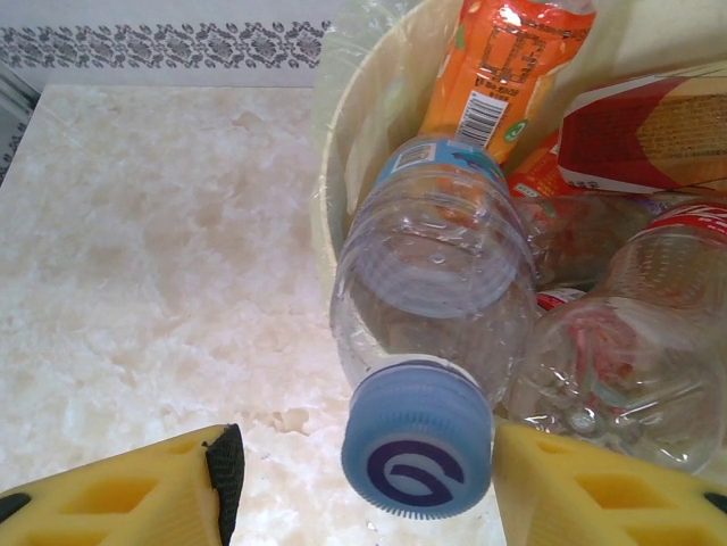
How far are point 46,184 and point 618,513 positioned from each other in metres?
0.775

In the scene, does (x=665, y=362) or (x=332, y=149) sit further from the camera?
(x=332, y=149)

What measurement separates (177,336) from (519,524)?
1.677 feet

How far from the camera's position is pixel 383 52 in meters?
0.229

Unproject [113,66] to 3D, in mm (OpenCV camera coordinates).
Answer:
(-357, -300, 629)

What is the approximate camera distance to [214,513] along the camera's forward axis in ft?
0.257

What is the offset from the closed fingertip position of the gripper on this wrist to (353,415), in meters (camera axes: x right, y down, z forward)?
(-0.003, -0.008, -0.004)

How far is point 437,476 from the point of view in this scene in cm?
8.4

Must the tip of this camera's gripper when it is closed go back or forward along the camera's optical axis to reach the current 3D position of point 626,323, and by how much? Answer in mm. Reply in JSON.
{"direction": "forward", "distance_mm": 58}

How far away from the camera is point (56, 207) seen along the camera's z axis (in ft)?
2.032

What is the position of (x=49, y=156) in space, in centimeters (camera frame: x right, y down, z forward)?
(-46.4, -17.9, 65.2)

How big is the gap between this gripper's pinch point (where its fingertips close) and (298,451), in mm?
401

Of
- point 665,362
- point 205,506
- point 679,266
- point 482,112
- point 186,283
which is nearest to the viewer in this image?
point 205,506

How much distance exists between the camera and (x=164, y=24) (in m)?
0.539

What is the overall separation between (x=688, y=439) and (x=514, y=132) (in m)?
0.163

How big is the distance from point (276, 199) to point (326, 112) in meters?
0.353

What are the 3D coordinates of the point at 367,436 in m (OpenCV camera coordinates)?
(0.001, 0.030, 0.084)

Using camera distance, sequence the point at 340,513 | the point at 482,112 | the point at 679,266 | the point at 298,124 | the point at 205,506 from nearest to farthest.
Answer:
the point at 205,506, the point at 679,266, the point at 482,112, the point at 340,513, the point at 298,124

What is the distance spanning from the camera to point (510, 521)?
84mm

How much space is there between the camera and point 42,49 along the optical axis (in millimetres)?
621

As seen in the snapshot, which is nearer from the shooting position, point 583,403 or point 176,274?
point 583,403

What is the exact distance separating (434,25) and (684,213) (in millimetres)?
158

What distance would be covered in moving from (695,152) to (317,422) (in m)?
0.390

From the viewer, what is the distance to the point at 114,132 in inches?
25.32

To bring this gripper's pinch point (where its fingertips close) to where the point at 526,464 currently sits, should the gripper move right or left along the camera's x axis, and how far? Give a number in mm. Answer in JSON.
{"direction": "right", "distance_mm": 27}

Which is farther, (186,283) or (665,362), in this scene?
(186,283)

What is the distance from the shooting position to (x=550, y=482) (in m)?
0.067
